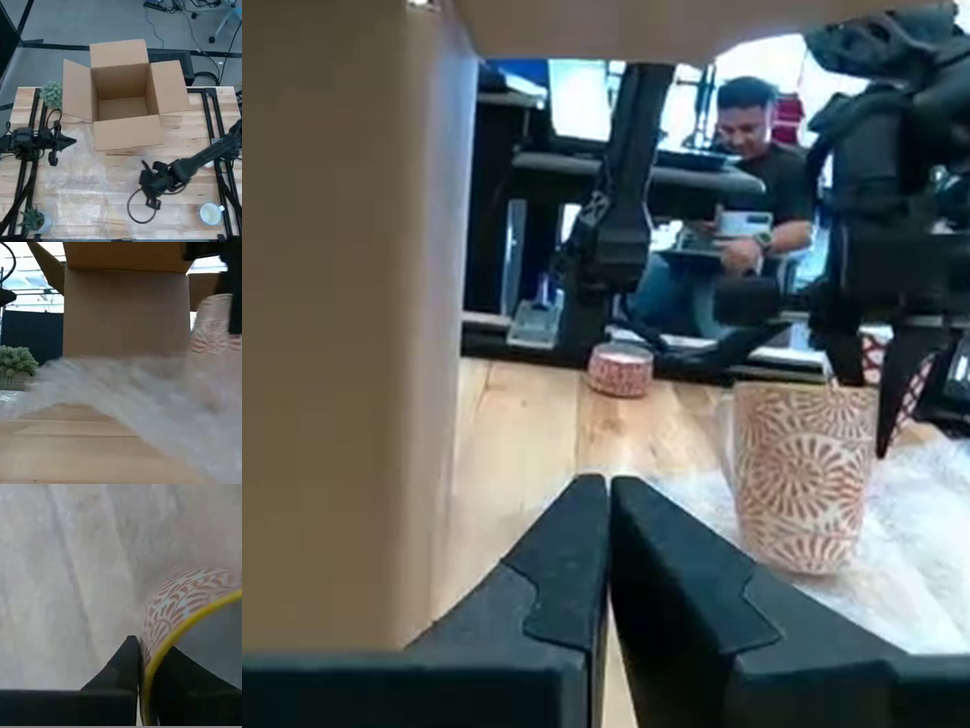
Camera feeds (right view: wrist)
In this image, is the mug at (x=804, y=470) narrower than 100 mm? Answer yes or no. yes
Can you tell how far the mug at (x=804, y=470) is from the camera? 39.9 cm
